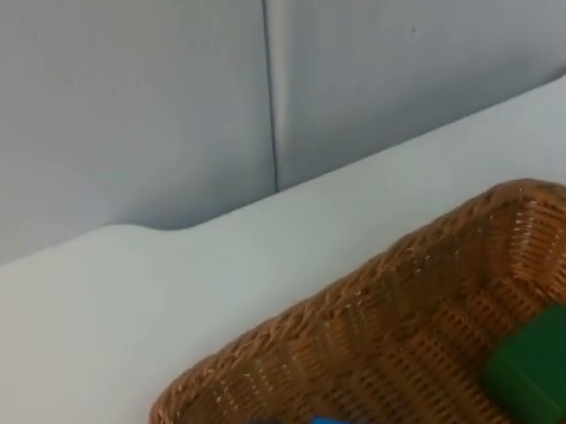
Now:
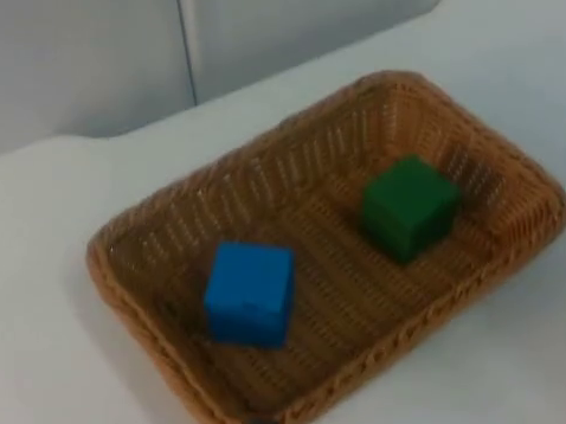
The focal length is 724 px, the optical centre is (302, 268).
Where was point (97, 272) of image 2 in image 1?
out of view
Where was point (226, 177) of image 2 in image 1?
[322, 318]
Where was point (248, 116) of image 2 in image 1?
[340, 209]
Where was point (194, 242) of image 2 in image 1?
[278, 390]
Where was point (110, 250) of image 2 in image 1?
[177, 415]
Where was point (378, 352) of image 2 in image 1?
out of view
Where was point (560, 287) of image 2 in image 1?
out of view
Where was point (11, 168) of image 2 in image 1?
[60, 264]
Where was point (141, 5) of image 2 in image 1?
[226, 83]
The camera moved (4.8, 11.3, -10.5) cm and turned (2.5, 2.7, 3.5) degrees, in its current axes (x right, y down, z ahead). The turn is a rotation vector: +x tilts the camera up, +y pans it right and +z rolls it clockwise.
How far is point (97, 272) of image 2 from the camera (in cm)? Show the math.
In image 1: out of view, so can't triangulate
Estimated depth ≈ 46.4 cm
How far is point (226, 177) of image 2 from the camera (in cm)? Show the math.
In image 1: (322, 318)
Lens distortion: small
Without the rotation = (322, 318) rotated by (-2.5, -2.7, -3.5) degrees = (292, 350)
Disparity in y = 350 - 177 = 173 px
Pixels from centre = 350 - 268 = 82 px
Depth = (focal length * move down - pixels from centre * move ahead) / disparity = (724 * 11.3 - 82 * (-10.5)) / 173 = (8181.2 - (-861)) / 173 = 9042.2 / 173 = 52.3 cm
